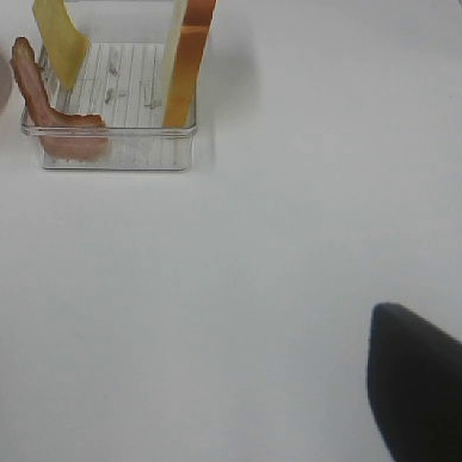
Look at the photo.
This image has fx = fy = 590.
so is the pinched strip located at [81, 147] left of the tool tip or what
yes
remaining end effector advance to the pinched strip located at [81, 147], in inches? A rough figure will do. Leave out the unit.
14
